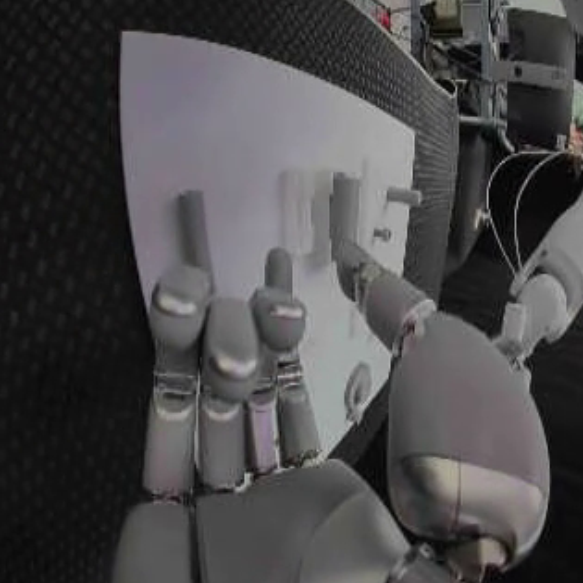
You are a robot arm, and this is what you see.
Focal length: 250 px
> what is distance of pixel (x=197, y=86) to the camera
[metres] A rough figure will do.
Close to 0.13 metres.
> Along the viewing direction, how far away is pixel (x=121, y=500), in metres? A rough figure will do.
It's 0.13 metres away.
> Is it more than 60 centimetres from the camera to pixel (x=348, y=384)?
no
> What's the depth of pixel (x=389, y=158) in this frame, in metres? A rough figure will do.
Roughly 0.29 metres from the viewpoint.
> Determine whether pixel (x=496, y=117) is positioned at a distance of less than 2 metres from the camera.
yes
